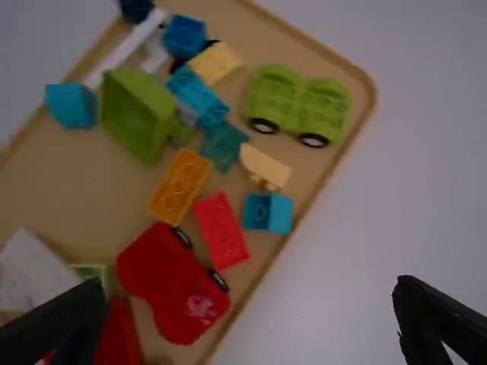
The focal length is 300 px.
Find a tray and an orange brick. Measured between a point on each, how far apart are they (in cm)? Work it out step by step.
Tray: pixel (45, 183), depth: about 28.0 cm
Orange brick: pixel (180, 186), depth: about 26.1 cm
Difference in the image plane: about 13.4 cm
Depth difference = 28.0 - 26.1 = 1.9 cm
Straight-line distance = sqrt(difference in the image plane^2 + depth difference^2) = sqrt(13.4^2 + 1.9^2) = 13.5 cm
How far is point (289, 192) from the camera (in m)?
0.281
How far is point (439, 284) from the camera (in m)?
0.271
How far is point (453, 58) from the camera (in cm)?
31.1
